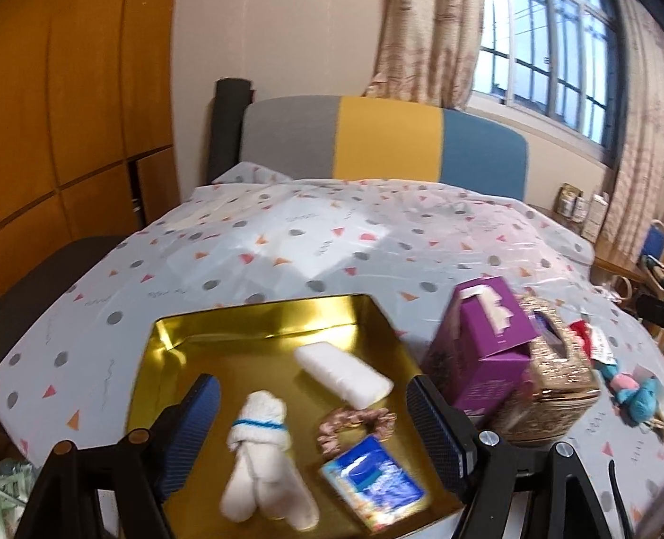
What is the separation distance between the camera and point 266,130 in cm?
101.8

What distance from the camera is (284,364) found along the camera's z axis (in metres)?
0.325

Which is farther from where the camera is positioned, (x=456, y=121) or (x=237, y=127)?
(x=237, y=127)

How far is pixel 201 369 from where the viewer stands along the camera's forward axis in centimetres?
30.4

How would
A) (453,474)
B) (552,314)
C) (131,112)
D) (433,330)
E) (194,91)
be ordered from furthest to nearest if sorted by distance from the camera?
(194,91) → (131,112) → (433,330) → (552,314) → (453,474)

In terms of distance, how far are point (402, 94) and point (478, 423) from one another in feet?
3.935

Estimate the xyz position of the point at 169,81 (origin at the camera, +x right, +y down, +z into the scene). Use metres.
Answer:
(-0.796, -0.997, 1.074)

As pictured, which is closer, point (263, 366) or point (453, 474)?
point (453, 474)

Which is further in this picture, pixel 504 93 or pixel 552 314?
pixel 504 93

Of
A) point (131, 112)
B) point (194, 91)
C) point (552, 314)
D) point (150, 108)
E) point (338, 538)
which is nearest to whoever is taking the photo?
point (338, 538)

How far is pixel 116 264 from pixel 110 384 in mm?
363

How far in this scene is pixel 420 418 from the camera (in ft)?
0.307

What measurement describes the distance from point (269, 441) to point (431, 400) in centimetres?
16.4

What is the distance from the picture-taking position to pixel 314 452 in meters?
0.231

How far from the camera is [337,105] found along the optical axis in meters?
0.964

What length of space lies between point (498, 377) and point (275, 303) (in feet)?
0.853

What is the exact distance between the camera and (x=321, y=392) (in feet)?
0.964

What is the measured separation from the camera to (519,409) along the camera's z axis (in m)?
0.207

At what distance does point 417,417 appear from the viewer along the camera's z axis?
96 mm

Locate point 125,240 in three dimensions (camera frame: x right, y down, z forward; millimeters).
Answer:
(-538, -91, 617)

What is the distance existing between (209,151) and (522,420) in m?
1.359

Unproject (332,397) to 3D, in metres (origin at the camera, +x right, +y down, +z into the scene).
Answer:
(0.002, 0.137, 0.289)

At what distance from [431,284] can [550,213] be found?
1.186m
